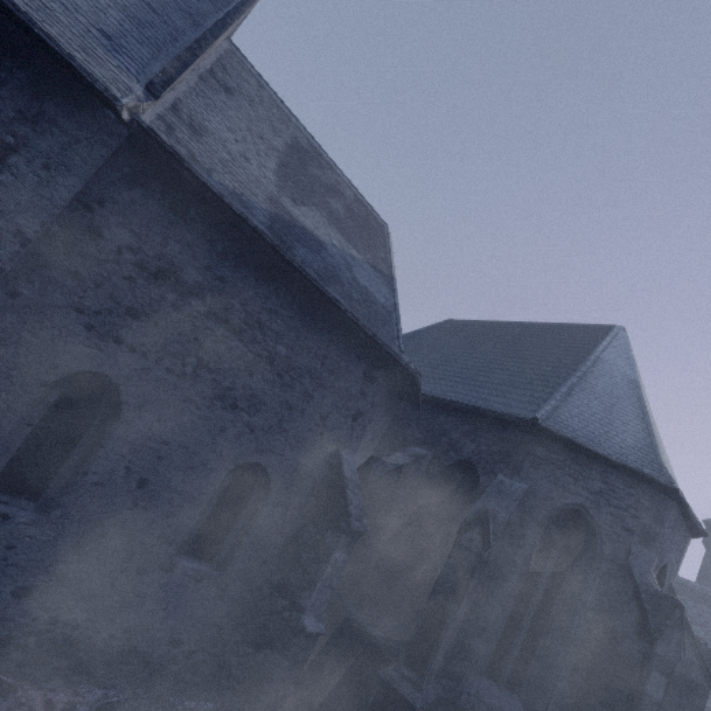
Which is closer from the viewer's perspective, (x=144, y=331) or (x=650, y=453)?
(x=144, y=331)

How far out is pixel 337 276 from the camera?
884 centimetres

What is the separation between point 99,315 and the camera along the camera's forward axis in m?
6.38

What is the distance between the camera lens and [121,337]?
6543mm

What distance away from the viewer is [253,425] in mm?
7767

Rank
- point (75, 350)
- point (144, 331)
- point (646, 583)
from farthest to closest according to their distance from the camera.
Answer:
1. point (646, 583)
2. point (144, 331)
3. point (75, 350)

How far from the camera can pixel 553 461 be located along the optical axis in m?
8.47

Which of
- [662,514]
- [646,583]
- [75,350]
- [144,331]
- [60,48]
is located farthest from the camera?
[662,514]

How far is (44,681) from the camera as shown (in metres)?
6.26

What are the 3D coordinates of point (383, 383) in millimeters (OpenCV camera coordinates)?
(634, 630, 9458)

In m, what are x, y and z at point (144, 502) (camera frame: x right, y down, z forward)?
(-3.25, 2.30, 6.85)

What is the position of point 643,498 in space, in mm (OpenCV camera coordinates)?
(5565, 2763, 7969)

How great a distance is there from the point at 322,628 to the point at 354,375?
4704 millimetres

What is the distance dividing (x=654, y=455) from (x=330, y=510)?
678 cm

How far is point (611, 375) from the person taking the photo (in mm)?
10476

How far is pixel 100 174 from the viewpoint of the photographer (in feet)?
20.7

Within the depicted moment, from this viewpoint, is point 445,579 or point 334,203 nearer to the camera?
point 445,579

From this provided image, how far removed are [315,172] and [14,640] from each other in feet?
33.6

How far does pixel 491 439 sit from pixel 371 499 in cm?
300

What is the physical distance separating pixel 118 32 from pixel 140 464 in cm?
609

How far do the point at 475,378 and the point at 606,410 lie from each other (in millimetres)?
3273

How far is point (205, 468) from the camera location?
7.34 meters
